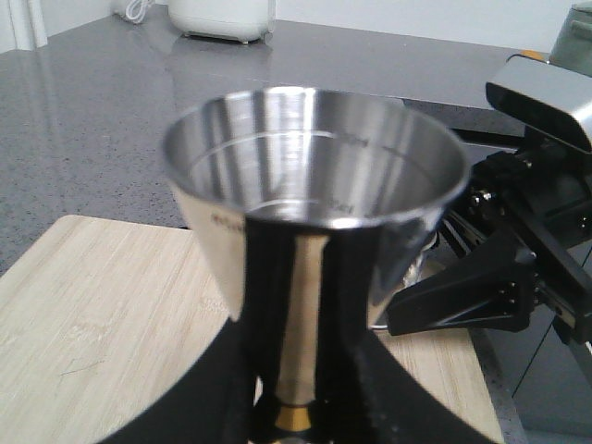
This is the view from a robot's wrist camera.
(1) How much farther off is pixel (25, 340) than pixel (263, 108) in centimetres? Format: JSON
Solution: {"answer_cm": 13.6}
(2) What's the straight distance from the steel jigger at (314, 186) over to pixel (465, 394) in centimetres? Format: JSON
Solution: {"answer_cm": 18.4}
(3) Check whether the steel jigger at (314, 186) lies at a greater depth than pixel (155, 168). Format: JSON
Solution: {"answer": false}
(4) Depth reading at pixel (29, 133) in centimetres? Format: JSON
Solution: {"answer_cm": 47.6}
(5) Compute the norm of the vector from pixel (57, 259) to pixel (29, 133). Answer in centimetres. Format: JSON
Solution: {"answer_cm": 25.5}
